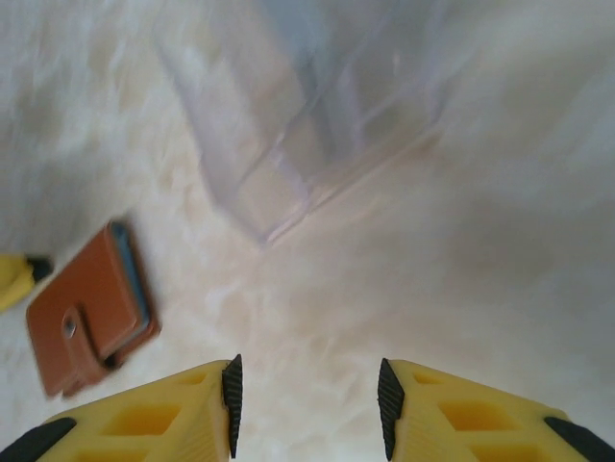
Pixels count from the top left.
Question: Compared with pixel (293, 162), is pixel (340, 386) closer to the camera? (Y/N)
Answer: Y.

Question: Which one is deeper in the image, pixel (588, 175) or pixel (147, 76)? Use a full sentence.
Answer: Of pixel (147, 76) and pixel (588, 175), the one farther from the camera is pixel (147, 76).

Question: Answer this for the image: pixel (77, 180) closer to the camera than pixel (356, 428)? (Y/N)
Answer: N.

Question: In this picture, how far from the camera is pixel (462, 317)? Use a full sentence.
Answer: In camera coordinates, pixel (462, 317) has a depth of 0.133 m.

